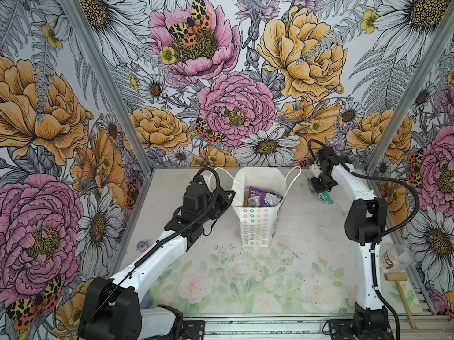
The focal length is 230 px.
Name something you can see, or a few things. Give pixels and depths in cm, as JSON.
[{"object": "wooden mallet", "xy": [405, 303], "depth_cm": 81.1}, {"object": "aluminium frame rail", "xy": [271, 331], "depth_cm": 77.1}]
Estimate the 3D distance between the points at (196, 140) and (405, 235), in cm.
104.8
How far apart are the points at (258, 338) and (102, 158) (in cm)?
86.0
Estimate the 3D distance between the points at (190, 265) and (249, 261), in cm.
23.3
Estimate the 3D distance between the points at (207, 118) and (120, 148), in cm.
40.2
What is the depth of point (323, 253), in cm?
95.3
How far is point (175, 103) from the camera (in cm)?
98.9
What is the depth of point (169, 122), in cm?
106.1
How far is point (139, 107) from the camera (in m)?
1.00
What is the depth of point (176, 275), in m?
0.88
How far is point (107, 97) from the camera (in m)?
0.92
